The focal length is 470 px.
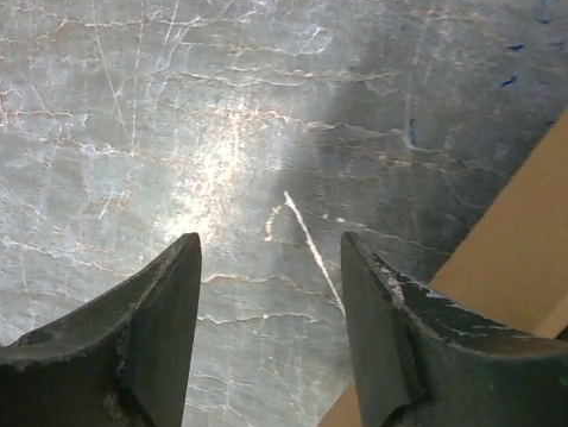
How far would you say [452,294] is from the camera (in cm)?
16.3

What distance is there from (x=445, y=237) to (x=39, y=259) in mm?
199

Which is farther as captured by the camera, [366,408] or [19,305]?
[19,305]

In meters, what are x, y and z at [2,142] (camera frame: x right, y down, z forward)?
(-0.139, -0.035, 0.223)

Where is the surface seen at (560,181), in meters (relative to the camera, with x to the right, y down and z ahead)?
(0.084, -0.010, 0.142)

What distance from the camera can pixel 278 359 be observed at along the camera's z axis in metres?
0.232

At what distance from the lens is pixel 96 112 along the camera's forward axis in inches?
8.38

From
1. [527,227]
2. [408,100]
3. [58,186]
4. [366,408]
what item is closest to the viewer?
[366,408]

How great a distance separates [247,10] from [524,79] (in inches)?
4.67

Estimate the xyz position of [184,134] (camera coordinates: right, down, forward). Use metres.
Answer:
(-0.046, -0.036, 0.211)

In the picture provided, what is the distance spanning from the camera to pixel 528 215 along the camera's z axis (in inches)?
5.84

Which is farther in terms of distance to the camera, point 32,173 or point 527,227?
point 32,173

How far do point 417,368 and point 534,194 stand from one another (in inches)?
4.01

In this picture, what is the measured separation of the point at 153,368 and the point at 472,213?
0.514 ft

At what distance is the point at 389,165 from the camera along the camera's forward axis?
0.203 metres

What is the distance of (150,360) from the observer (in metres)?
0.092

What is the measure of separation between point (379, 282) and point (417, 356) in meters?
0.031

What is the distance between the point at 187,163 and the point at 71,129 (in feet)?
0.194

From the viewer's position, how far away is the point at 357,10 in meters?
0.189

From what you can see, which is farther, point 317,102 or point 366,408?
point 317,102

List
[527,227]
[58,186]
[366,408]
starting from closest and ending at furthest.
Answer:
1. [366,408]
2. [527,227]
3. [58,186]

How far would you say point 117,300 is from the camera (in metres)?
0.095

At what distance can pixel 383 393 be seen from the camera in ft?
0.321
